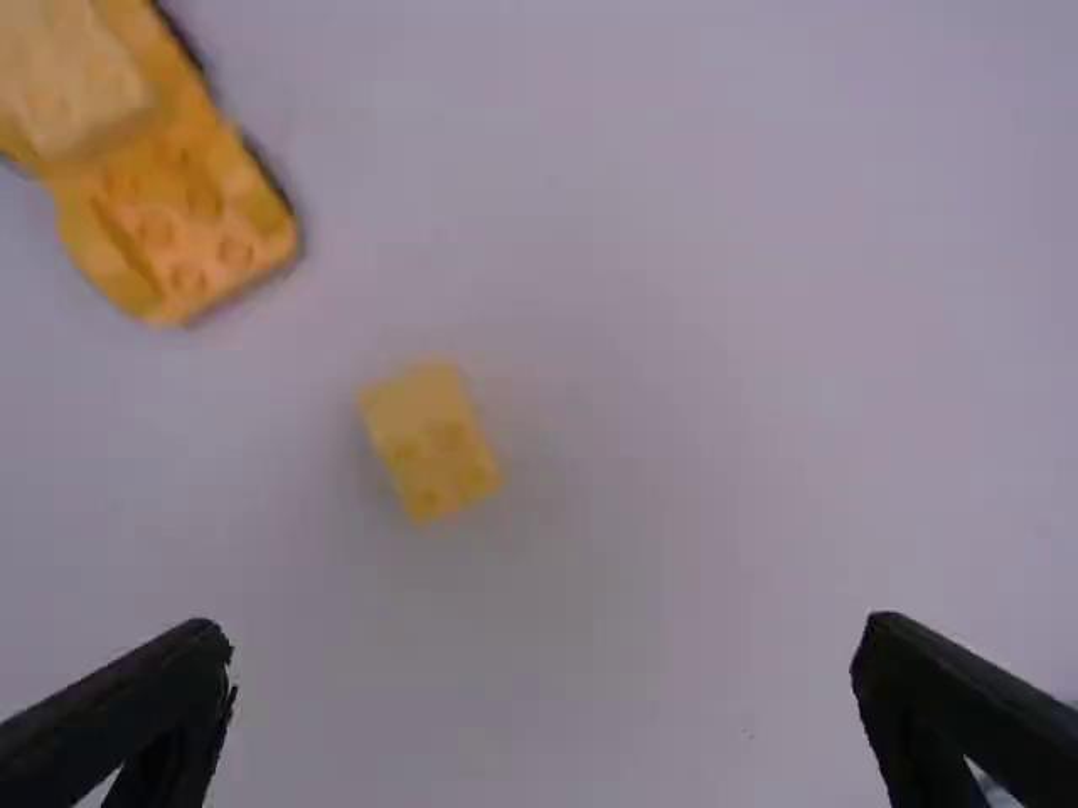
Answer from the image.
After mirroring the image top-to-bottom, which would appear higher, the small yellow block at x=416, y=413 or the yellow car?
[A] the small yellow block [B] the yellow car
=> [A] the small yellow block
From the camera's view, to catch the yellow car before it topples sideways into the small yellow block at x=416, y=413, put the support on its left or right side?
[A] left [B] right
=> [B] right
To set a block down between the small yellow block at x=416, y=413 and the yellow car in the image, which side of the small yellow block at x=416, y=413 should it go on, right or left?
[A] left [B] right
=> [A] left
